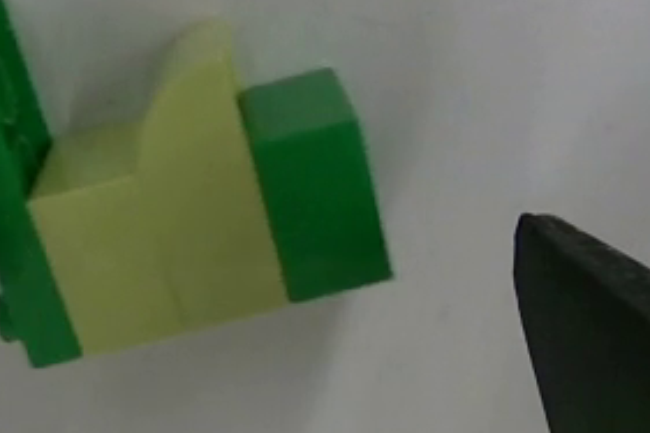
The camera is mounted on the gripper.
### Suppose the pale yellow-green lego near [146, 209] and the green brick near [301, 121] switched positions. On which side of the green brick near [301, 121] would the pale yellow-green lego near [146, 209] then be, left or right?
Right.

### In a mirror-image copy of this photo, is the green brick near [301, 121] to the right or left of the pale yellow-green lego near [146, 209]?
Left.

